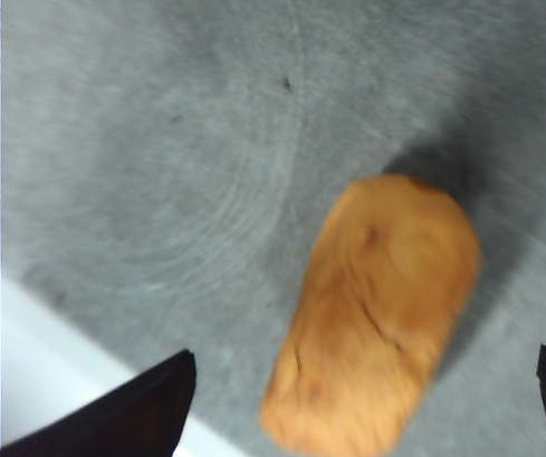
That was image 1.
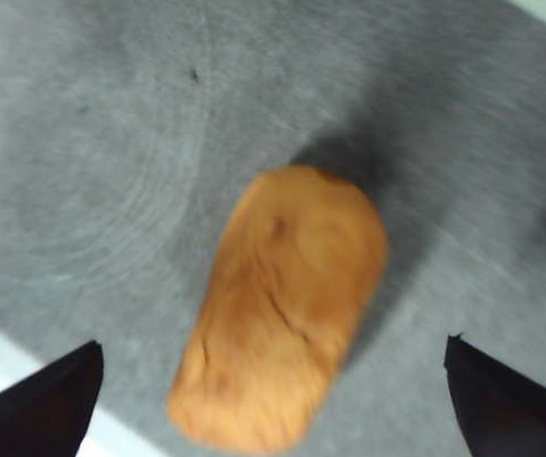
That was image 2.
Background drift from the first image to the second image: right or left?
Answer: Left.
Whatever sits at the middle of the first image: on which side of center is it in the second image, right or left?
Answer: Left.
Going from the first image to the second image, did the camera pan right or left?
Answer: Right.
